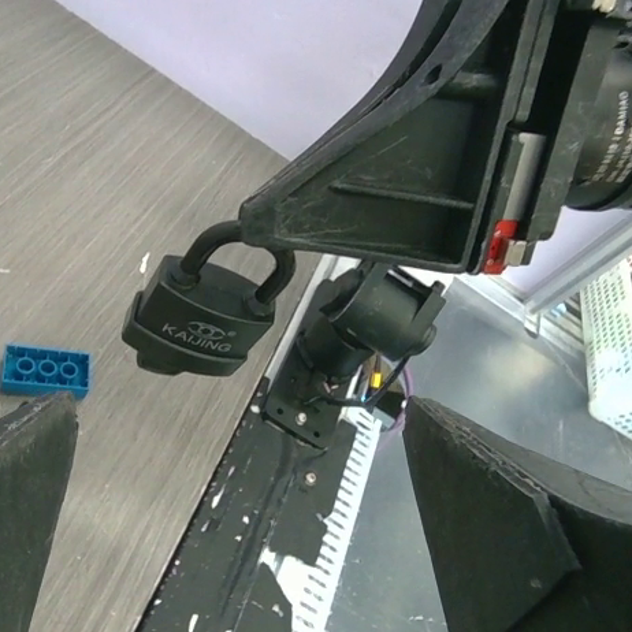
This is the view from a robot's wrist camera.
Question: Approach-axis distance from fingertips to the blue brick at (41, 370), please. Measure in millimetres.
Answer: Around 181 mm forward.

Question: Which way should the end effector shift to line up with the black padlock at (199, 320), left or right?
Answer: Easy: left.

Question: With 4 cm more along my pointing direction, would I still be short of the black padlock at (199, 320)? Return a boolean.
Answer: true

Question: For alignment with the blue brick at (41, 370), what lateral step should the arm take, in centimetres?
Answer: Best guess: 15.2 cm left.

